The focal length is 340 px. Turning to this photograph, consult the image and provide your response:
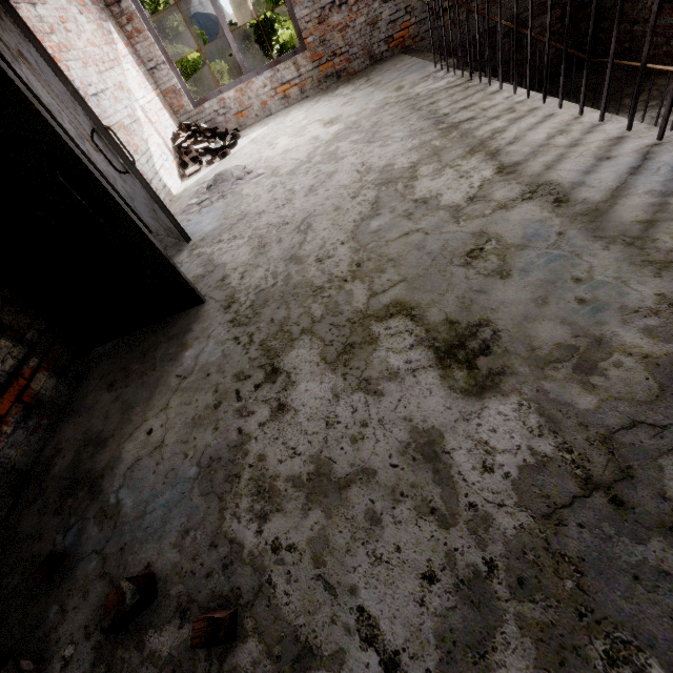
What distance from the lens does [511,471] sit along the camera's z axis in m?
1.24

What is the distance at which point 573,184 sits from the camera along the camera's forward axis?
2.19m

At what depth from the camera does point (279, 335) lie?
7.36 feet

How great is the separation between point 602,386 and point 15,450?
10.9 ft

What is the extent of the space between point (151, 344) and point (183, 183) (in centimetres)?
450

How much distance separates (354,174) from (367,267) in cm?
170

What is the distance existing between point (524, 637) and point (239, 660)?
932 millimetres

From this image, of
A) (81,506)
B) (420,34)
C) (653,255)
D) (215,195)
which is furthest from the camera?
(420,34)

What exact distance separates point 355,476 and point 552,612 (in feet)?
2.43

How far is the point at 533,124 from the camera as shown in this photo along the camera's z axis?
289 centimetres

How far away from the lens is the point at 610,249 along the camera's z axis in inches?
68.6

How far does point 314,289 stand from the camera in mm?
2445

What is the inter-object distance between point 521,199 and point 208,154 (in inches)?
236

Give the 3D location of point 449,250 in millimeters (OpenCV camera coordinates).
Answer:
(737, -559, 2193)

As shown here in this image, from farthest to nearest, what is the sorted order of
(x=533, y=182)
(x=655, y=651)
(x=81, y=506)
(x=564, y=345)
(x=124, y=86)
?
1. (x=124, y=86)
2. (x=533, y=182)
3. (x=81, y=506)
4. (x=564, y=345)
5. (x=655, y=651)

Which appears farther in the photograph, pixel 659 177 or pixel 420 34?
pixel 420 34

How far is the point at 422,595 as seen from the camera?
43.4 inches

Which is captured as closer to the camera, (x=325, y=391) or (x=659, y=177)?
(x=325, y=391)

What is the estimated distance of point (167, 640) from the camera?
1.28 m

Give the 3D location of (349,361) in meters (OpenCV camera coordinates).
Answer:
(0.07, 0.14, 1.88)

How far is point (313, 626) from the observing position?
115 cm

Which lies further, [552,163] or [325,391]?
[552,163]

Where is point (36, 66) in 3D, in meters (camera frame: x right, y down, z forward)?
(-2.67, -2.40, 2.99)
